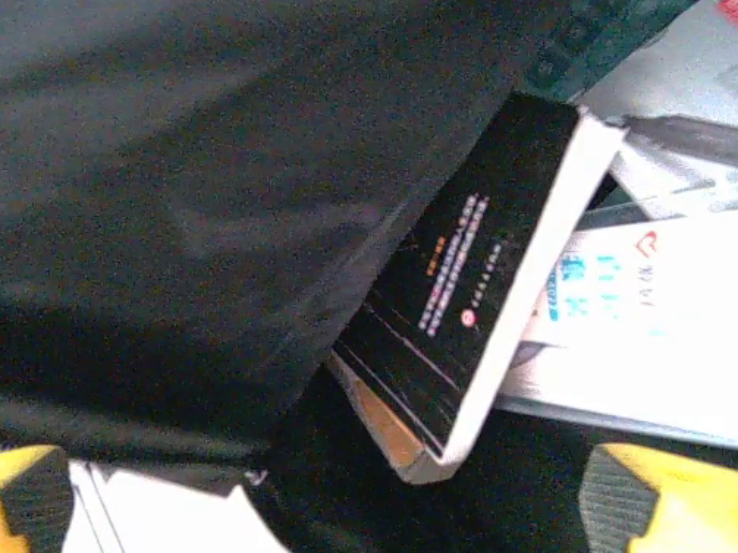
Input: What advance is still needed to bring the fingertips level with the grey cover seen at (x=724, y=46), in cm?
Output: 14.9 centimeters
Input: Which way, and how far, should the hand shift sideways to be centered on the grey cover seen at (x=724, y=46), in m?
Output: right 0.144 meters
